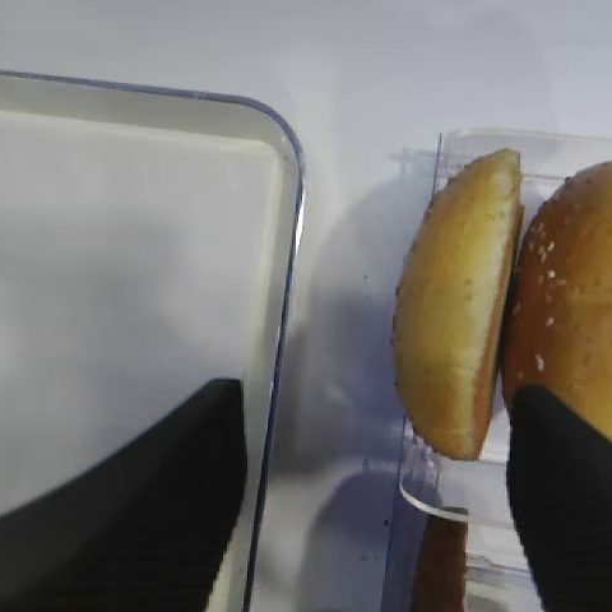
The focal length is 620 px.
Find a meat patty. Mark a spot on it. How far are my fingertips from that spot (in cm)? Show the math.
Where the fingertips would meet: pixel (383, 414), depth ≈ 12.2 cm
Meat patty: pixel (443, 562), depth ≈ 18.2 cm
Forward = object depth - fingertip depth = 18.2 - 12.2 = 6.0 cm
Right of the fingertips ≈ 1.7 cm
Down from the fingertips ≈ 5.5 cm
Distance = √(forward² + right² + down²) = √(6.0² + 1.7² + 5.5²) = 8.3 cm
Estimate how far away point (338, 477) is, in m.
0.257
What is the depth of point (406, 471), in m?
0.254
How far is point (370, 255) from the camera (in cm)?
25.6
